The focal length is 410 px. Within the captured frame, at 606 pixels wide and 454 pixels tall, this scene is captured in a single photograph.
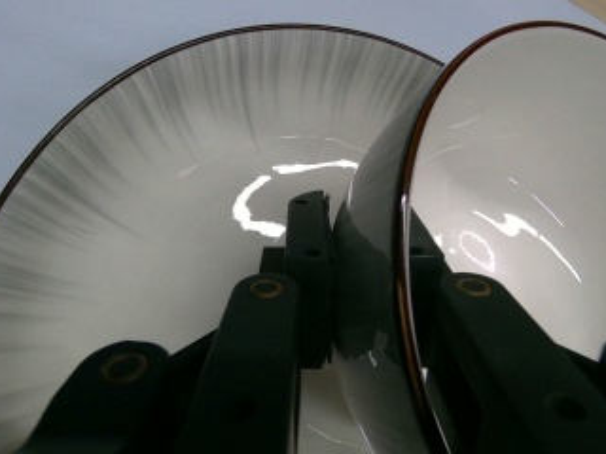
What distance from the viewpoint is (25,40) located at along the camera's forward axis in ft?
0.40

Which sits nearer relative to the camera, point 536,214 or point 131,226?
point 131,226

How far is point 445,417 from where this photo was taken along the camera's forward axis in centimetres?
6.8

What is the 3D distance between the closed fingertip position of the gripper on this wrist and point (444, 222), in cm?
5.5

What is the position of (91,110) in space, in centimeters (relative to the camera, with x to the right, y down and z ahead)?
(-4.8, -2.7, 9.5)

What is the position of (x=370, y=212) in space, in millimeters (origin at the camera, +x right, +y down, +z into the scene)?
(14, -3, 85)

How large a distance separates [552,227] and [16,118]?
18.7 centimetres

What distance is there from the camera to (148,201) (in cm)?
11.3

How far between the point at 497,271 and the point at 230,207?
0.346 feet

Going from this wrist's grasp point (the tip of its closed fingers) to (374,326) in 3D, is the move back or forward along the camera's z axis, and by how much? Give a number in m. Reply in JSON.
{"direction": "back", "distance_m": 0.036}

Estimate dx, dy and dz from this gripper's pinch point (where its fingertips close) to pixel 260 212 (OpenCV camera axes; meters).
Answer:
(-0.027, -0.012, 0.016)

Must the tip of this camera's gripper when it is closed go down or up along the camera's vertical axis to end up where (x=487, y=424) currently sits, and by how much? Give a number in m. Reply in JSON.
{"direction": "down", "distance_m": 0.019}

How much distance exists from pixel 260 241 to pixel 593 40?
0.347 feet

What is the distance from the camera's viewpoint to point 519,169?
0.495ft

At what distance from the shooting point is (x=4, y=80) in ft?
0.39

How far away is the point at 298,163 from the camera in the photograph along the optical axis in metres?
0.14

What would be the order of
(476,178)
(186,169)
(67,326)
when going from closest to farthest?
(67,326) < (186,169) < (476,178)

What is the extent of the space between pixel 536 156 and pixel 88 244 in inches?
5.85

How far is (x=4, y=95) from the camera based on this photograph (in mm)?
117

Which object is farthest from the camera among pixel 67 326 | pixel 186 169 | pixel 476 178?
pixel 476 178

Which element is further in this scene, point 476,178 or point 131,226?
point 476,178

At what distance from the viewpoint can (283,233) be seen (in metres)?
0.13

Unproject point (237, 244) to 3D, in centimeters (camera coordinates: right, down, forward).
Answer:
(-1.9, 0.5, 12.3)

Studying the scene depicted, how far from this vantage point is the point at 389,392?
2.87 inches

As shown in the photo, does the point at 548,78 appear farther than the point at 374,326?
Yes

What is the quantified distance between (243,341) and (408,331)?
0.03 metres
